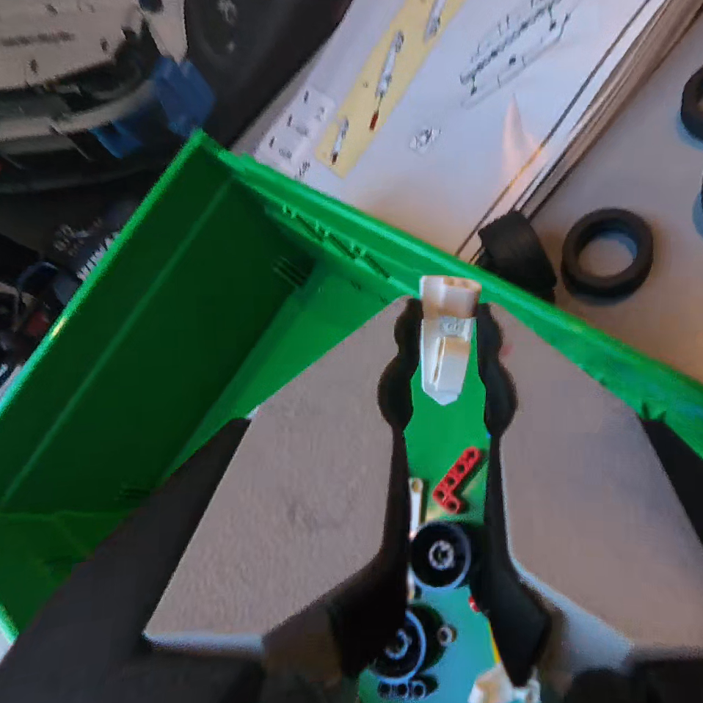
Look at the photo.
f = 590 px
The z-distance from the camera to pixel (295, 481) is 8.6 cm.
Pixel (351, 487) and pixel (193, 1) sit about 37.7 cm from each other.
Pixel (351, 487) sits 8.4 cm from the camera.
The front-to-back separation from pixel (162, 307) back to pixel (193, 1) is 5.1 cm.
The distance between the lens and pixel (76, 701) is 6.3 cm.
The distance from pixel (162, 307) to pixel (76, 701) is 27.3 cm.
